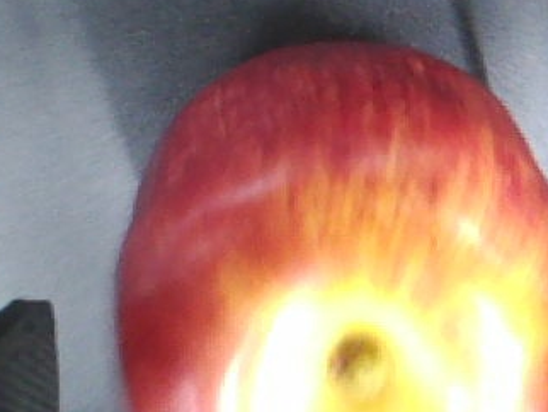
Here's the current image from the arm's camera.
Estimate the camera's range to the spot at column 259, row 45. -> about 161 mm
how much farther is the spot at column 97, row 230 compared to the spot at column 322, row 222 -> about 69 mm
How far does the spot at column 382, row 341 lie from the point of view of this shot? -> about 110 mm
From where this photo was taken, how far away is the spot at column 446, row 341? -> about 109 mm
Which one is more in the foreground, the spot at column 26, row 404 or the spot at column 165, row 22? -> the spot at column 26, row 404
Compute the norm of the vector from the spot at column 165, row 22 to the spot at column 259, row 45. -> about 18 mm
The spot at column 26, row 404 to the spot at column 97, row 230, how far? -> about 69 mm
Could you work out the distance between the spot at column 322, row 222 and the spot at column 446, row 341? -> about 22 mm
